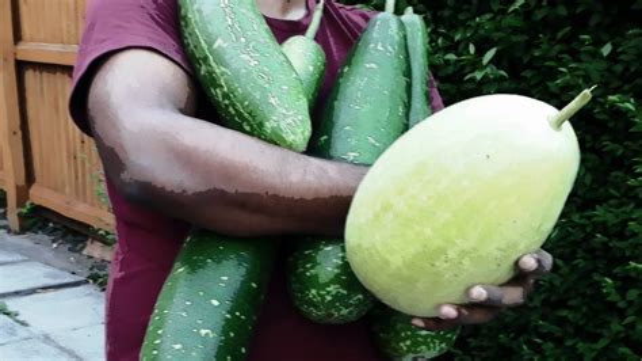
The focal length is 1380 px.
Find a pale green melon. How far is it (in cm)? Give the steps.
Pixel: (462, 200)
Opposite edges: (362, 281), (589, 94)
Apparent size = √((589 - 362)² + (281 - 94)²) = 294 px
Physical size ≈ 31.0 cm
Distance from the camera = focal length × physical size / apparent size = 1380 × 31.0 / 294 = 145.5 cm
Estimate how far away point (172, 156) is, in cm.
151.8
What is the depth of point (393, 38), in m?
1.797
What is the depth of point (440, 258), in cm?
144.6
